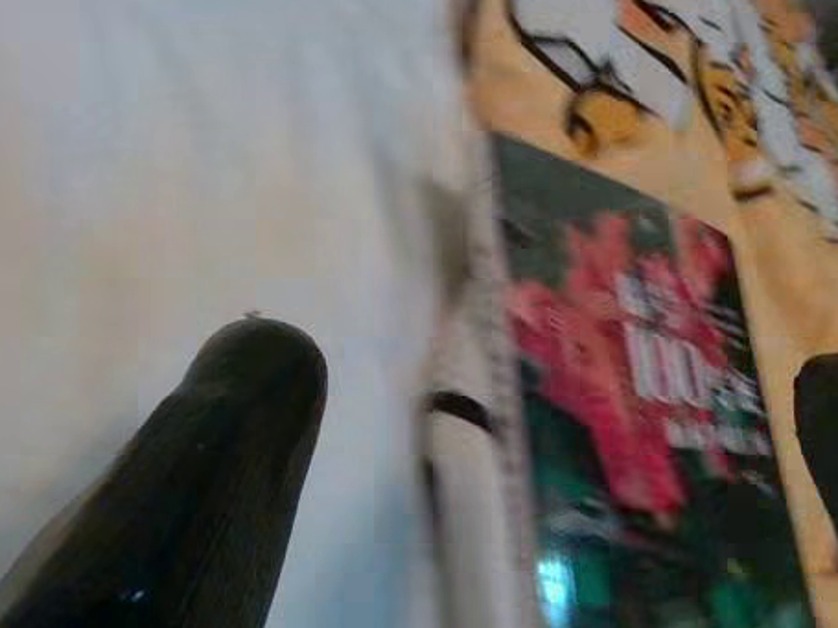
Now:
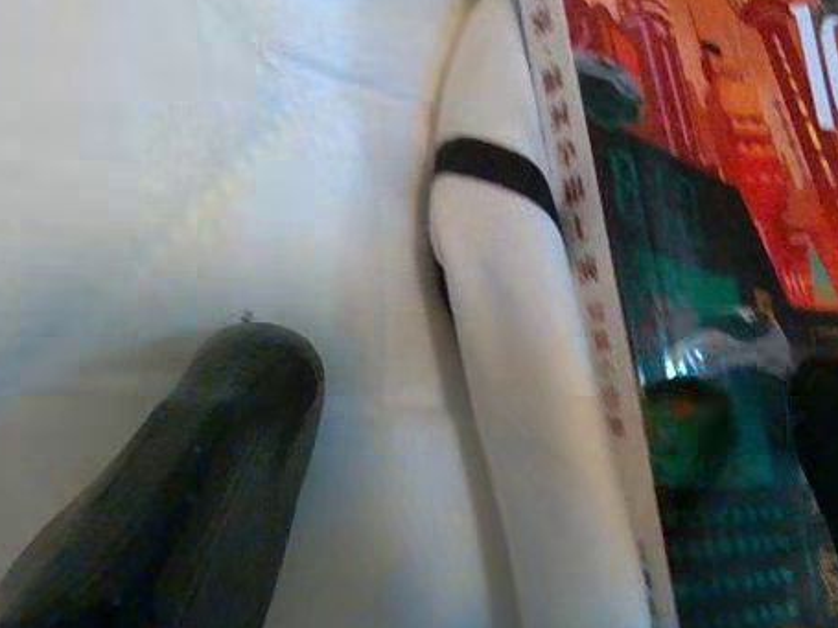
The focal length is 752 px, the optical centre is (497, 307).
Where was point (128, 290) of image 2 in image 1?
hidden
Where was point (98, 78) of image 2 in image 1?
hidden
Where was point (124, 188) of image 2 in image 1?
hidden
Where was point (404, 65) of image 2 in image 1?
[407, 336]
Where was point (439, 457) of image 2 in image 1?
[409, 577]
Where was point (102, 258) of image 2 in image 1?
hidden
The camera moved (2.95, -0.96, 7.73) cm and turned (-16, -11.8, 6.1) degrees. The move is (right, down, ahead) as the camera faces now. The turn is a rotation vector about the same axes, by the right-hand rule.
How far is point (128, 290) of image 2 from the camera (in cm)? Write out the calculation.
Same point in image 1: hidden, so can't triangulate
Estimated depth ≈ 9.1 cm
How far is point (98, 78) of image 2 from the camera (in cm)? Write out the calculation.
Same point in image 1: hidden, so can't triangulate
Estimated depth ≈ 9.4 cm
